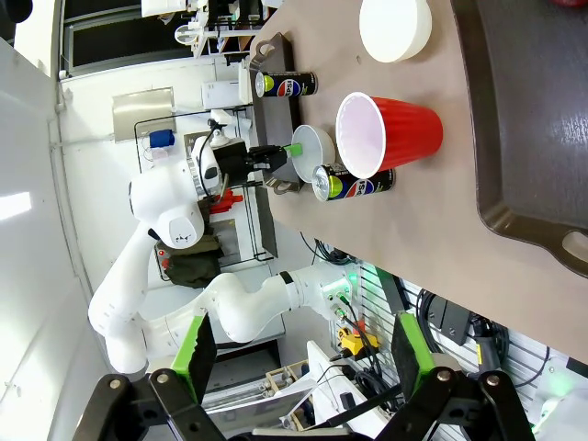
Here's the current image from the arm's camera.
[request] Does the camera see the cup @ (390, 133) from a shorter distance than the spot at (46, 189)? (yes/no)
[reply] Yes
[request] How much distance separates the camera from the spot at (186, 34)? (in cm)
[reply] 269.7 centimetres
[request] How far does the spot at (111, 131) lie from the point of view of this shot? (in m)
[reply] 3.621 metres
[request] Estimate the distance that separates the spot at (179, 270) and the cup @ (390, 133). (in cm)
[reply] 424.8 centimetres
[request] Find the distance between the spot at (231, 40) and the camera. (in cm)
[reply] 323.2 centimetres
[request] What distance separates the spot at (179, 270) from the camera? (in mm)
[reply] 4196 millimetres
